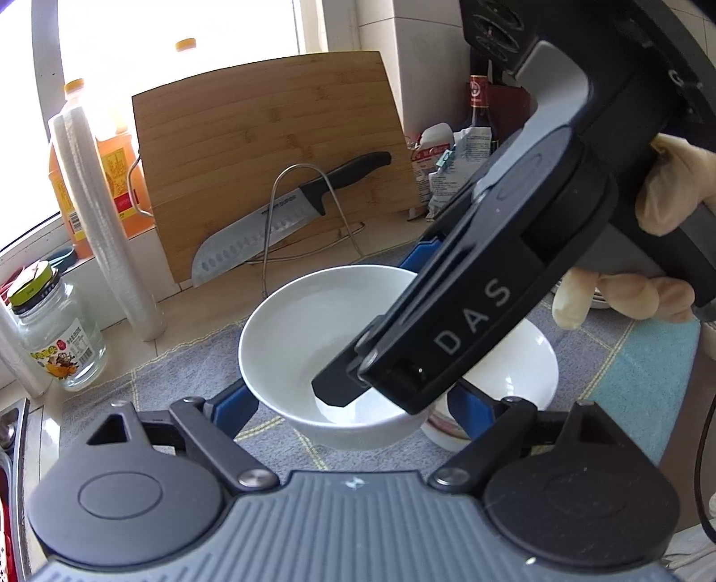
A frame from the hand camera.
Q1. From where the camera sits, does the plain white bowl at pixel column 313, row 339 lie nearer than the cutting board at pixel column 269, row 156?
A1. Yes

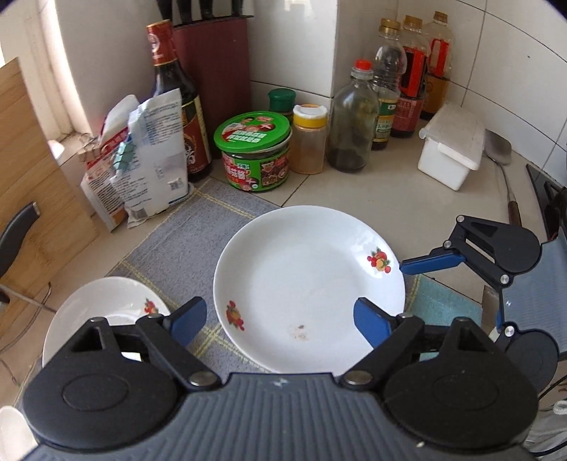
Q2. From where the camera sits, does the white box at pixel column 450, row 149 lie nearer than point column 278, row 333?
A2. No

